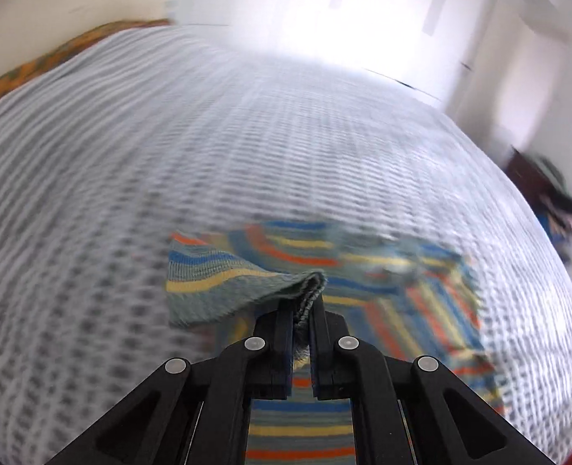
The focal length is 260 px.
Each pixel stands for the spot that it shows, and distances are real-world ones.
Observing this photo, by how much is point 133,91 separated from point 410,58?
2237mm

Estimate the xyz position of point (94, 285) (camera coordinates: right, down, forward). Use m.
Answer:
(-0.230, 0.064, 0.241)

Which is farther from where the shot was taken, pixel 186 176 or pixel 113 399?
pixel 186 176

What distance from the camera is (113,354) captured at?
0.647 feet

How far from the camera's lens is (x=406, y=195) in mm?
507

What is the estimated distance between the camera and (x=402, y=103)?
3.778 ft

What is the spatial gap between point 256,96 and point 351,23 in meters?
1.64

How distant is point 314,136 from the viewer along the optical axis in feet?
2.01

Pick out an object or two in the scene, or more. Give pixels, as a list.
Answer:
- orange patterned cloth (43, 63)

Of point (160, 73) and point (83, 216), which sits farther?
point (160, 73)

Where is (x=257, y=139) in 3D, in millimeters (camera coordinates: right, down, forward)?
(-64, -203, 540)

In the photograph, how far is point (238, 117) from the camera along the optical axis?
601mm

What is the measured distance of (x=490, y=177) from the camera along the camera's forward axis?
763mm

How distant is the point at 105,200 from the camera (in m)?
0.33

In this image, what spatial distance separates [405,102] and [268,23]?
4.423 feet

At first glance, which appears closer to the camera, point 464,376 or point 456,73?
point 464,376

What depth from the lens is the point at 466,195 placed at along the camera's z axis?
58.1cm

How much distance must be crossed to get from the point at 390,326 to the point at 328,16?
225.8 cm
